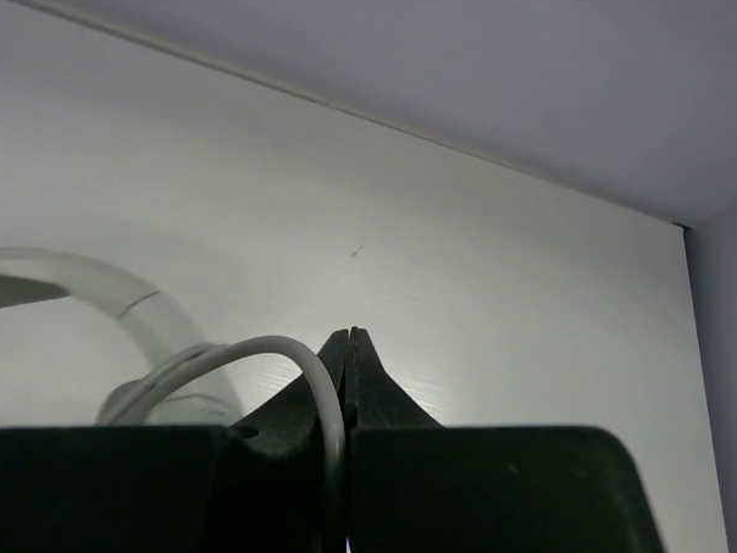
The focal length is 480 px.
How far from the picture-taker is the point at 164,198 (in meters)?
0.493

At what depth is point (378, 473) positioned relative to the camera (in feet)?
0.103

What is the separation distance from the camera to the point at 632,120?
554 mm

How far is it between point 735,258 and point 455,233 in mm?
365

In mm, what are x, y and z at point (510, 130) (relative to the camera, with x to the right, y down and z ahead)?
(178, -183, 604)

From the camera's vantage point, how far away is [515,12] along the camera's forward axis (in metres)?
0.473

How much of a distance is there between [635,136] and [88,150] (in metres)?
0.613

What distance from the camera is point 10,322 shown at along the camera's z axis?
407 mm

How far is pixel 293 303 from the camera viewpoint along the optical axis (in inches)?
18.99

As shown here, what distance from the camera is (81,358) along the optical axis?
41.0 centimetres

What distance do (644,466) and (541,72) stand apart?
43.7cm

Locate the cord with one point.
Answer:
(267, 348)

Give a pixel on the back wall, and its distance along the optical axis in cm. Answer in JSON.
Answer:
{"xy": [463, 67], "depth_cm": 53.8}

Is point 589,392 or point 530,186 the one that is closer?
point 589,392

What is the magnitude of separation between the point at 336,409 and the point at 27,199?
499mm

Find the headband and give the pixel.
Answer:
(109, 287)

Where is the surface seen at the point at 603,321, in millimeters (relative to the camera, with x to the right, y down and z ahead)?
(280, 54, 573)

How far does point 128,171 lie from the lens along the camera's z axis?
495 millimetres

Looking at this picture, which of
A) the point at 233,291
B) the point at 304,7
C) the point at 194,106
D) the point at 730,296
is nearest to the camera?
the point at 233,291

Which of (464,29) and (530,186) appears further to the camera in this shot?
(530,186)
